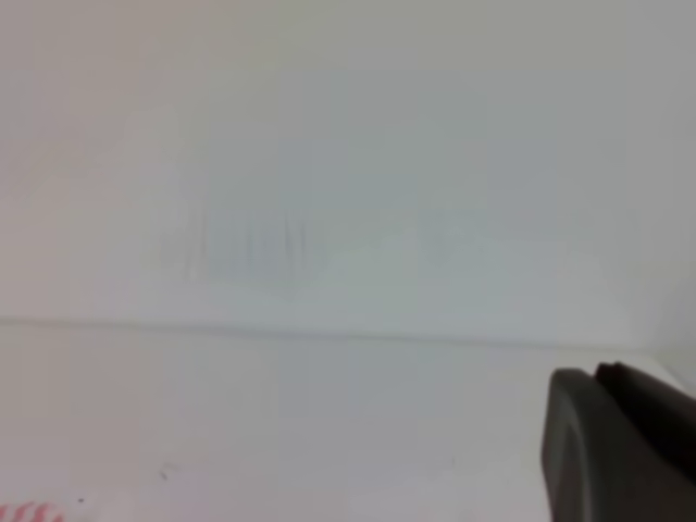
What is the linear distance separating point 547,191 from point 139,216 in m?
0.46

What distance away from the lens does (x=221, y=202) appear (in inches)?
29.65

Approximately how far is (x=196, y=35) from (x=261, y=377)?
1.184 feet

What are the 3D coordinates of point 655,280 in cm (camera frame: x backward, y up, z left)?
(-76.0, 0.2, -36.3)

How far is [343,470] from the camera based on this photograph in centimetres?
55.0

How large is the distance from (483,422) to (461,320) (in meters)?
0.18

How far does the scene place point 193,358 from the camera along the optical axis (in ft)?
2.46

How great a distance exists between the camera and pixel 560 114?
0.69 m

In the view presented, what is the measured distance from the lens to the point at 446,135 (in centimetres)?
70.2

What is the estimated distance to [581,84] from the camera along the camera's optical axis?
674mm

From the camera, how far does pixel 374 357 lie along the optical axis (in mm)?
788

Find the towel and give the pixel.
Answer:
(27, 511)

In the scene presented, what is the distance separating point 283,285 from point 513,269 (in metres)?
0.27

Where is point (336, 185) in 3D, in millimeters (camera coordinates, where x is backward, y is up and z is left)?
(-736, 107, 0)

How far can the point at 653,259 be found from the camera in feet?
2.46
